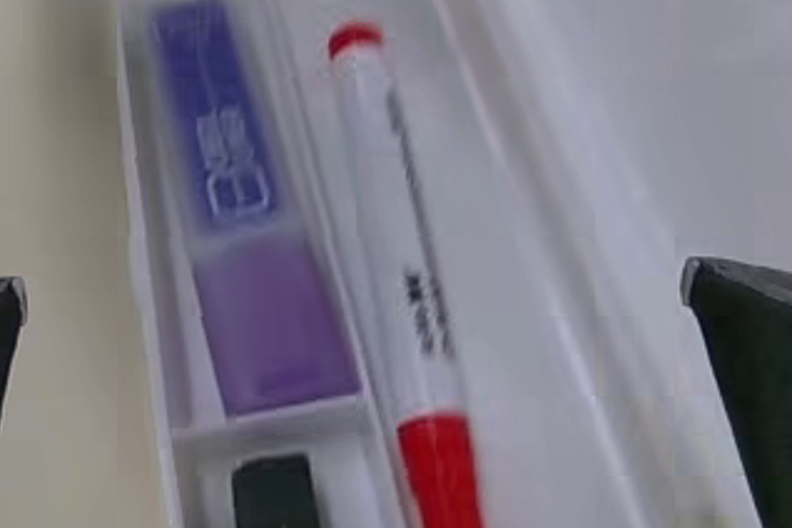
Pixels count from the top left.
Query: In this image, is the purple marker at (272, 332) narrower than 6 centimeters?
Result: Yes.
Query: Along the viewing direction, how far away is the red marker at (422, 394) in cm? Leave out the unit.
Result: 18.9
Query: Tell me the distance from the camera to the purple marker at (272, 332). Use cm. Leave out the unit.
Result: 19.0
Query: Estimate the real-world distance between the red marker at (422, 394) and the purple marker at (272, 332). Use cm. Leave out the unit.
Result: 3.1
